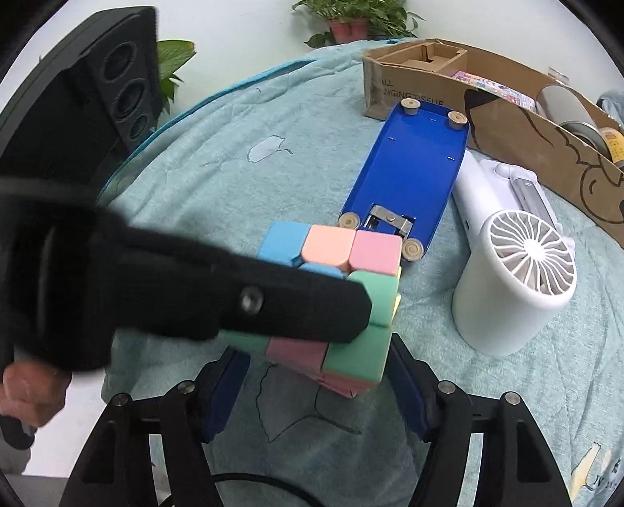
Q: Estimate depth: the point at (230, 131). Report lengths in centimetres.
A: Around 27.6 cm.
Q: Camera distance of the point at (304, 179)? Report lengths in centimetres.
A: Looks like 18.3 cm.
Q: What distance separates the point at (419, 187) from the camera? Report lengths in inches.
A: Maybe 4.9 in.
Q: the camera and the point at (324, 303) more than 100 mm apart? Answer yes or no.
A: No
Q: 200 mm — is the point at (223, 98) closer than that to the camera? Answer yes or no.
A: No
